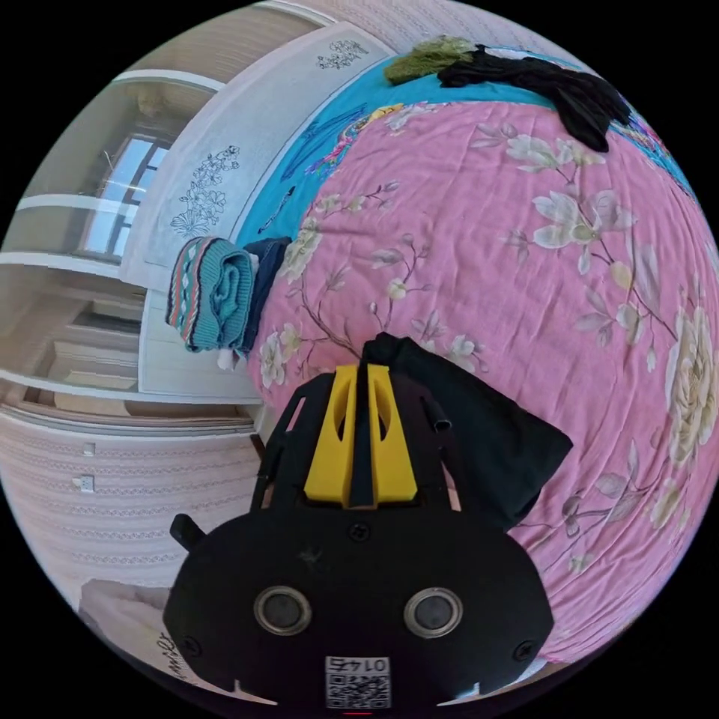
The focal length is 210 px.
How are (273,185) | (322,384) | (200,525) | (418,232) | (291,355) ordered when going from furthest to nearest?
(200,525) → (273,185) → (291,355) → (418,232) → (322,384)

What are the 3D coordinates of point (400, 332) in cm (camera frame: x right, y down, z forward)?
(4.4, -4.0, 23.4)

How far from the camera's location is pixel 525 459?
0.138m

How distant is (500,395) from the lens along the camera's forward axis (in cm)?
16.7

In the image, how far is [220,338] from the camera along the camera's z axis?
1.295 ft

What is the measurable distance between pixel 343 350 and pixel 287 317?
0.157 metres

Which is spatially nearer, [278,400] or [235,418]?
[278,400]

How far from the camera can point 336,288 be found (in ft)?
0.995

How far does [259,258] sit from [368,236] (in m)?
0.294

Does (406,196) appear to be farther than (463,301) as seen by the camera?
Yes

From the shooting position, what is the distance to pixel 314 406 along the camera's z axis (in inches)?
3.50

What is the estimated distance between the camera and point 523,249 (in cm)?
15.9

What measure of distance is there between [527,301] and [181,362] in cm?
134.9

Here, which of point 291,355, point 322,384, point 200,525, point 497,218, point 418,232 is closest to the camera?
point 322,384

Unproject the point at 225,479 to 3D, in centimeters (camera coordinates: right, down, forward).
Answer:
(-85.0, 70.5, 104.9)

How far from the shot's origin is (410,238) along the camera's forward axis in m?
0.235

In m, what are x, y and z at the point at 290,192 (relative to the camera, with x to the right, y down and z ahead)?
(-0.218, -0.541, 0.496)

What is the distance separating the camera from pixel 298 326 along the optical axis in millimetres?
346

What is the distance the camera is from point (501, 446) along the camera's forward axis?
153 millimetres

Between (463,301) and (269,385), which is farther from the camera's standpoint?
(269,385)

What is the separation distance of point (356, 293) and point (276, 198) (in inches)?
24.00

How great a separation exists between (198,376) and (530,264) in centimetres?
140.7

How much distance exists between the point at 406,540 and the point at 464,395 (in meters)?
0.161
